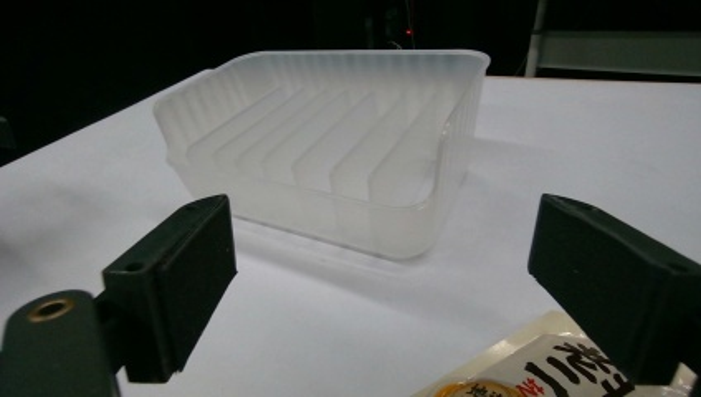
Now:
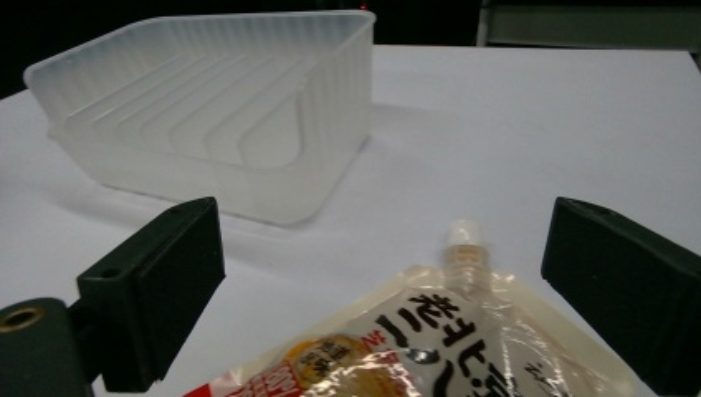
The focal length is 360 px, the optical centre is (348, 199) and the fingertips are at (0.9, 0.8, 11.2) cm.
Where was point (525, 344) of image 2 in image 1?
out of view
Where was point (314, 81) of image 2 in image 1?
[451, 125]
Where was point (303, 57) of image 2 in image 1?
[405, 92]
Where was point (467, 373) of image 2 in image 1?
out of view
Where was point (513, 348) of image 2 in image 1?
out of view
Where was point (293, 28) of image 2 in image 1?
[397, 65]
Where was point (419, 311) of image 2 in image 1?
[570, 362]
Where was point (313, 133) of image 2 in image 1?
[443, 173]
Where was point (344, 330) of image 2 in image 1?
[490, 375]
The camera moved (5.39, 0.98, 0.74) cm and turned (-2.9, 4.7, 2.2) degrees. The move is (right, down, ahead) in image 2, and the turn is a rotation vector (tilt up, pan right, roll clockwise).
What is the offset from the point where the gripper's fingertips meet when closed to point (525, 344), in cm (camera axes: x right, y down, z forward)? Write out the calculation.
In image 1: out of view, so can't triangulate
Estimated depth ≈ 14.7 cm
Right of the camera = (x - centre x) × depth / focal length = (525 - 348) × 14.7 / 360 = 7.2 cm
Down from the camera = (y - centre y) × depth / focal length = (344 - 199) × 14.7 / 360 = 5.9 cm
From the fingertips = (right, down, depth) - fingertips = (7.2, 5.9, 14.7) - (0.9, 0.8, 11.2) = (6.3, 5.1, 3.5) cm
If I closed now, would that point be between the fingertips? no
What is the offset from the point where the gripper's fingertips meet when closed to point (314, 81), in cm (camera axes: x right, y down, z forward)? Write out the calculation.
In image 1: (451, 125)
Lens distortion: small
Corrected for the turn = (451, 125) rotated by (2.9, -4.7, -2.2) degrees = (418, 104)
Disparity in x = 418 - 314 = 104 px
Pixels from centre = 418 - 348 = 70 px
Depth = (focal length × move right - pixels from centre × move ahead) / disparity = (360 × 5.39 - 70 × 0.74) / 104 = (1940.4 - 51.8) / 104 = 1888.6 / 104 = 18.2 cm
Right of the camera = (x - centre x) × depth / focal length = (314 - 348) × 18.2 / 360 = -1.7 cm
Down from the camera = (y - centre y) × depth / focal length = (81 - 199) × 18.2 / 360 = -6.0 cm
From the fingertips = (right, down, depth) - fingertips = (-1.7, -6.0, 18.2) - (0.9, 0.8, 11.2) = (-2.6, -6.8, 7.0) cm
If I closed now, would that point be between the fingertips? no
